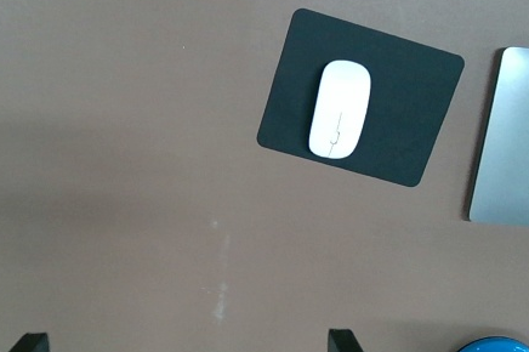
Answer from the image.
So how long's the white mouse near x=345, y=84 (inches)? Roughly is fine. Answer in a sentence.
At its longest, the white mouse near x=345, y=84 measures roughly 4 inches.

The white mouse near x=345, y=84 less wide than 3 inches? Answer yes or no.
Yes

how far away is the white mouse near x=345, y=84 from the camera in this shot
In inches, please. Roughly is fine. Answer in a sentence.
From the lens, the white mouse near x=345, y=84 is about 20 inches away.

